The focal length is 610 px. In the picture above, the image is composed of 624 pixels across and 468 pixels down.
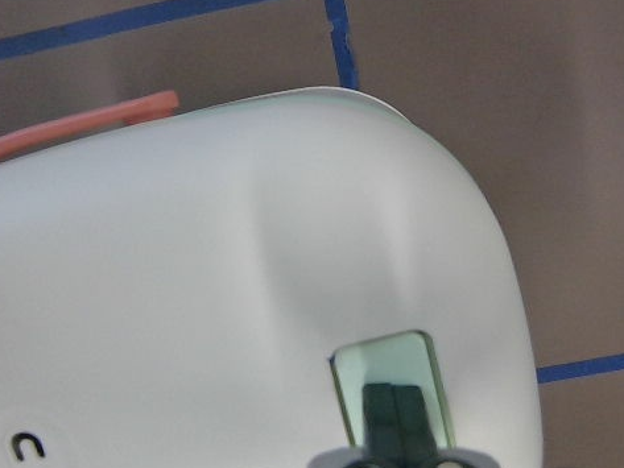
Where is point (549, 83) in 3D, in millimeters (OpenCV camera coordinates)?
(121, -77, 301)

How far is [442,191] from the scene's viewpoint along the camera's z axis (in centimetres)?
15.3

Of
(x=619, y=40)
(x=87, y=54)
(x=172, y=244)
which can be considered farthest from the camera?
(x=87, y=54)

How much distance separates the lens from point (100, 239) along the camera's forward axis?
0.152 meters

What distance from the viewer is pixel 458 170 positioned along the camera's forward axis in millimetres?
163

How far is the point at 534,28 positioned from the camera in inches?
11.55

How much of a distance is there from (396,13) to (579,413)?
249 millimetres

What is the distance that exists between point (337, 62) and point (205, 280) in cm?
18.9

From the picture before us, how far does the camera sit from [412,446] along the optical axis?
0.128 meters

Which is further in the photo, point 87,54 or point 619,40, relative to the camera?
point 87,54

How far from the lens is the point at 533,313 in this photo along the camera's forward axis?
337 mm

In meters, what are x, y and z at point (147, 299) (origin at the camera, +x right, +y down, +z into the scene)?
(-0.040, 0.016, 0.153)

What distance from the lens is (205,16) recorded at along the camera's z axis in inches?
12.03

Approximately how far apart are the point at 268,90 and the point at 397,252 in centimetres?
18.9

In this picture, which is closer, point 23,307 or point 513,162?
point 23,307

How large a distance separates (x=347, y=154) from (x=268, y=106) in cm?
2.7

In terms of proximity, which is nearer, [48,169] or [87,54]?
[48,169]

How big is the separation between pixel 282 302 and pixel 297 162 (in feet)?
0.111

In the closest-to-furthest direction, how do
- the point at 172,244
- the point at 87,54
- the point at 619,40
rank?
the point at 172,244 → the point at 619,40 → the point at 87,54

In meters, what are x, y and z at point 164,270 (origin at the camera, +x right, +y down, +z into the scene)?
(-0.036, 0.009, 0.151)

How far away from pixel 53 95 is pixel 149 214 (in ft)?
0.688

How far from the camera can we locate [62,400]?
0.162 metres

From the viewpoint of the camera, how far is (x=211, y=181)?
148 millimetres
